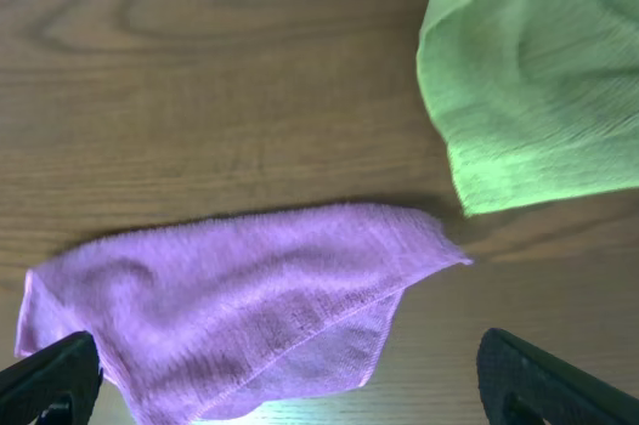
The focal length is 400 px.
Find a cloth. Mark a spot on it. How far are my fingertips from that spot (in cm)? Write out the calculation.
Where the fingertips would meet: at (281, 361), depth ~ 9.5 cm
Cloth: at (235, 309), depth ~ 32.4 cm
Forward = object depth - fingertip depth = 32.4 - 9.5 = 22.9 cm
Right of the fingertips ~ -3.8 cm
Down from the fingertips ~ 4.1 cm
Straight-line distance = sqrt(forward**2 + right**2 + down**2) = sqrt(22.9**2 + (-3.8)**2 + 4.1**2) = 23.6 cm
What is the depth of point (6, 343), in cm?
36.4
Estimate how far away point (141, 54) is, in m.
0.356
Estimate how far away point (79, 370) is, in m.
0.087
